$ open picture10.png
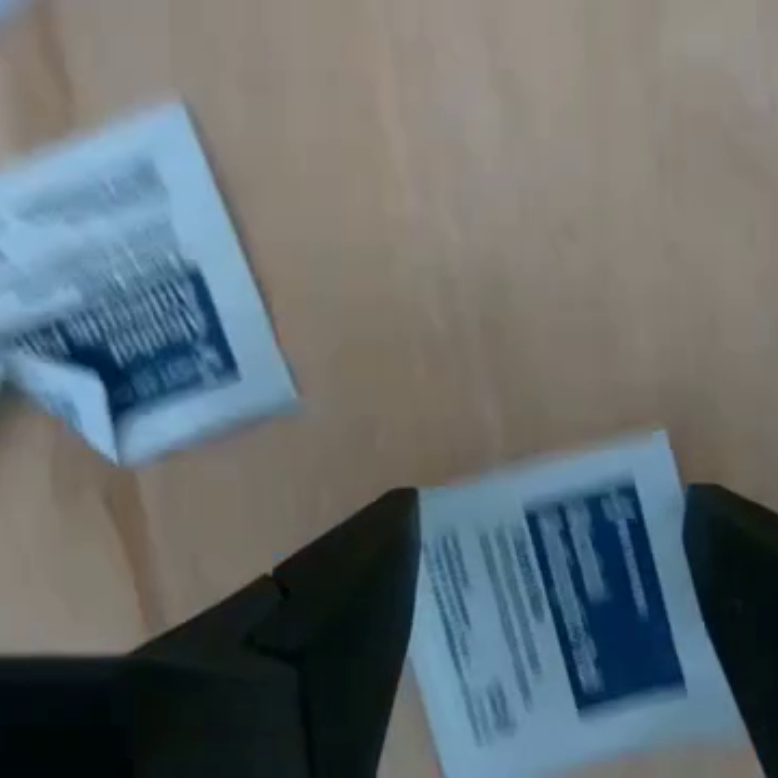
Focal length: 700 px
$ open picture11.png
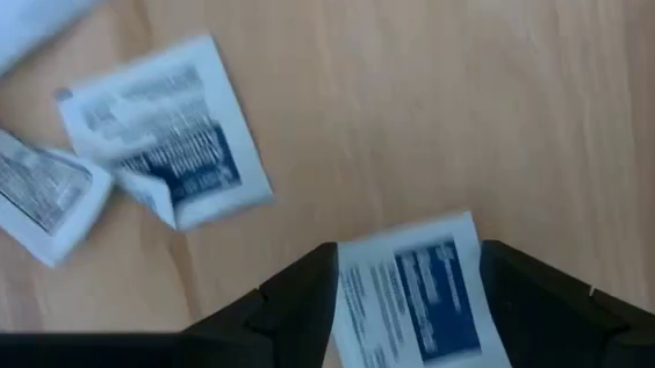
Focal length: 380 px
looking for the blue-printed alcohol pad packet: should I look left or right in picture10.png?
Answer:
Left.
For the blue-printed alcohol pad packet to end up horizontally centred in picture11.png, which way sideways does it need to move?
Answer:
Right.
